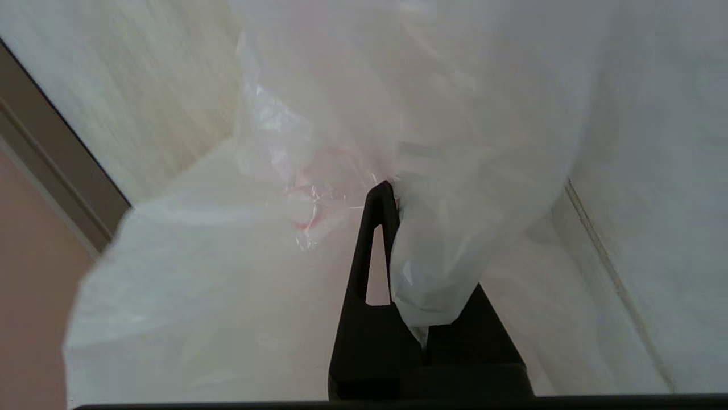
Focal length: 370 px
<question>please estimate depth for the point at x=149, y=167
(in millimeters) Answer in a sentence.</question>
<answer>The point at x=149, y=167 sits about 295 mm away.</answer>
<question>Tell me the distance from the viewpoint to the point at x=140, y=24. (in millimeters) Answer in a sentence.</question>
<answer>That's 233 mm.</answer>
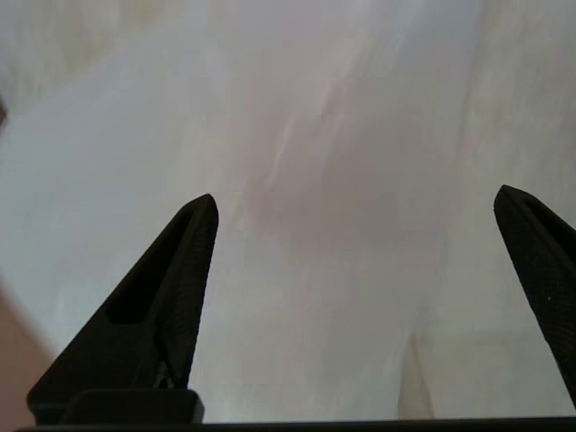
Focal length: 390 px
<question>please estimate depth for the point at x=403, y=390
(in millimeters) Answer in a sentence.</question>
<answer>The point at x=403, y=390 sits about 359 mm away.</answer>
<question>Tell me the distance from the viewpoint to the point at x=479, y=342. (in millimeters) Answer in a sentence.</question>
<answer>That's 312 mm.</answer>
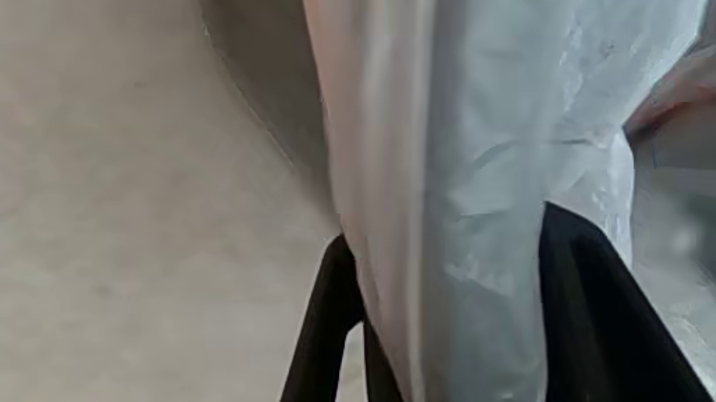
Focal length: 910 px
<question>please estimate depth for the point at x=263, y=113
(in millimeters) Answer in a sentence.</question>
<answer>The point at x=263, y=113 sits about 386 mm away.</answer>
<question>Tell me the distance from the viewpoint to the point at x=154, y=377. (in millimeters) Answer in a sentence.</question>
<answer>That's 393 mm.</answer>
